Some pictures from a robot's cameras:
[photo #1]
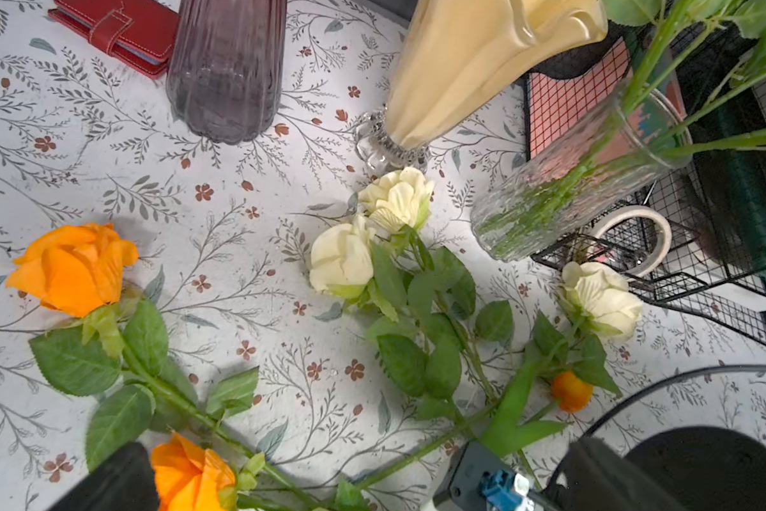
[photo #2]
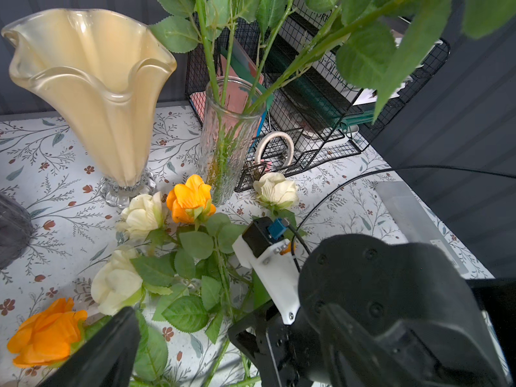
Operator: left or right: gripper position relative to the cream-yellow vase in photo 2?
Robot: right
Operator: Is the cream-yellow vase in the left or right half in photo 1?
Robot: right
